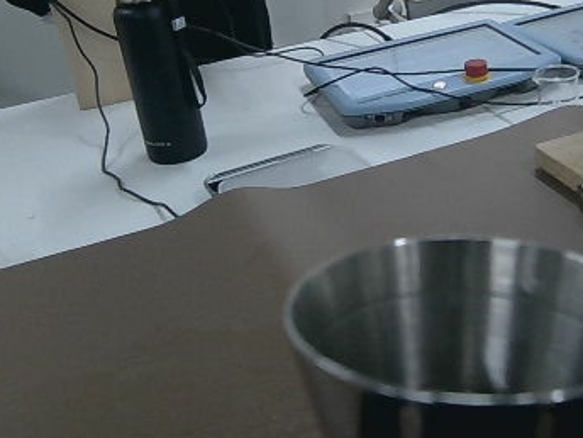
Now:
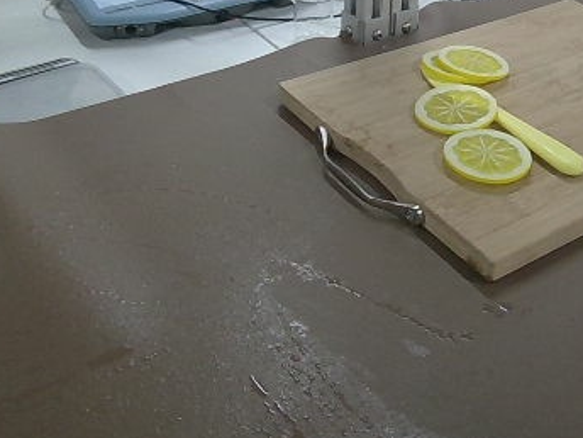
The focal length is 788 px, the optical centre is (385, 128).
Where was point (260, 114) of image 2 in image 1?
[516, 176]
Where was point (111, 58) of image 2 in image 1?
[363, 143]
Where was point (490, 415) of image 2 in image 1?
out of view
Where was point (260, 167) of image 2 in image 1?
[521, 225]
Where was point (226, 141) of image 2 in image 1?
[484, 201]
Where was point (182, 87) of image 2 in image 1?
[436, 154]
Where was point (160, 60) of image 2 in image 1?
[408, 144]
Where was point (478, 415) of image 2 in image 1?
out of view
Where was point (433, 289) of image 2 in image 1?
out of view
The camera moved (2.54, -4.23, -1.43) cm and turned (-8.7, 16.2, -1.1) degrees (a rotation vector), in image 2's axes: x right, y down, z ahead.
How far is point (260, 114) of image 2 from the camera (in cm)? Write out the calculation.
Match in image 1: (516, 176)
Lens distortion: small
Corrected for the turn = (516, 176) rotated by (8.7, -16.2, 1.1) degrees = (291, 56)
Disparity in y = 56 − 114 = -58 px
Pixels from centre = 56 − 128 = -72 px
Depth = (focal length × move down − pixels from centre × move ahead) / disparity = (788 × (-4.23) − (-72) × (-1.43)) / (-58) = (-3333.24 − 102.96) / (-58) = -3436.2 / (-58) = 59.2 cm
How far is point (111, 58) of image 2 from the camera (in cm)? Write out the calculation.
Match in image 1: (363, 143)
Lens distortion: small
Corrected for the turn = (363, 143) rotated by (8.7, -16.2, 1.1) degrees = (131, 17)
Disparity in y = 17 − 58 = -41 px
Pixels from centre = 17 − 128 = -111 px
Depth = (focal length × move down − pixels from centre × move ahead) / disparity = (788 × (-4.23) − (-111) × (-1.43)) / (-41) = (-3333.24 − 158.73) / (-41) = -3491.97 / (-41) = 85.2 cm
